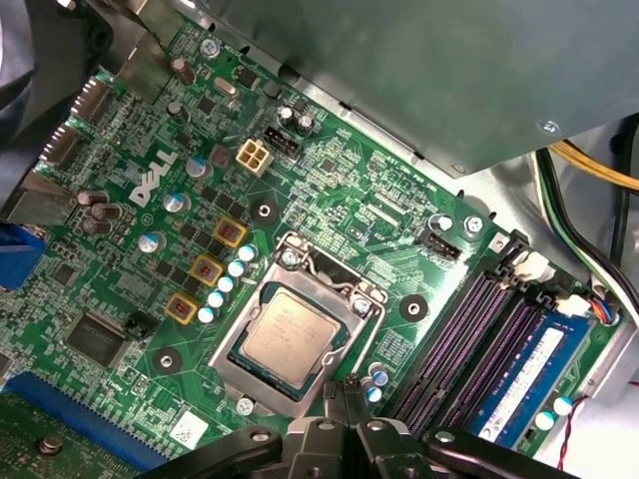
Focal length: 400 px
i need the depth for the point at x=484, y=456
9.4 cm
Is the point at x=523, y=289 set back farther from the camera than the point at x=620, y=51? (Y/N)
Y
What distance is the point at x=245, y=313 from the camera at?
16.0 cm
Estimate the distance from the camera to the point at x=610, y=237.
17.9 cm
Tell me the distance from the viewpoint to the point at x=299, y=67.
16.5 cm
